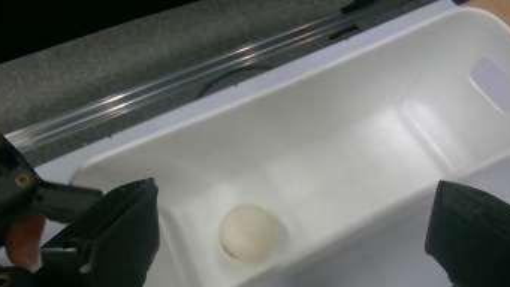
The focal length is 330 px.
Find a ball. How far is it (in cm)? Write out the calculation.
Location: (252, 232)
Endpoints: (224, 216), (278, 253)
Apparent size = √((278 − 224)² + (253 − 216)²) = 65 px
Actual size ≈ 5.1 cm
Depth = focal length × actual size / apparent size = 330 × 5.1 / 65 = 25.9 cm
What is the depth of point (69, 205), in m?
0.133
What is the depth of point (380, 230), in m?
0.250
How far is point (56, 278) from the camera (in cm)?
6.1
